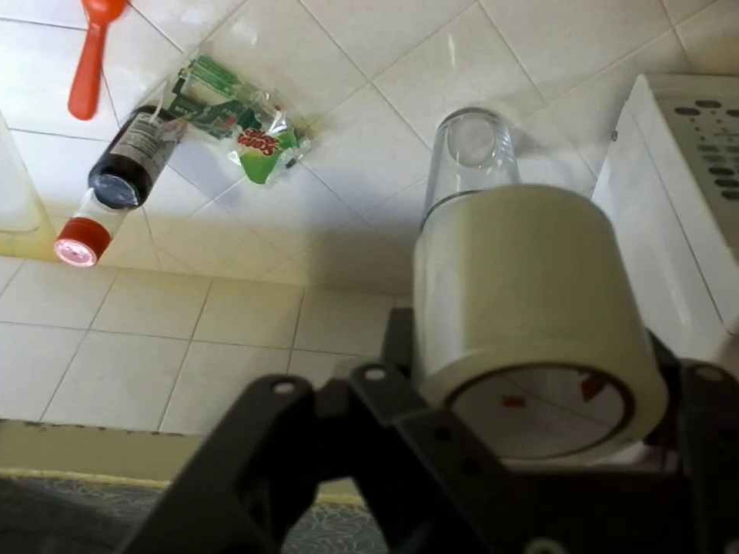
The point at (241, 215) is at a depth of 24 inches.
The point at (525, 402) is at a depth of 6 inches.
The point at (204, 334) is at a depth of 25 inches.
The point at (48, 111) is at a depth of 21 inches.
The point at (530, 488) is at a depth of 3 inches.
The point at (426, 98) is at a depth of 19 inches.
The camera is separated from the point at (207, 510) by 3 inches.
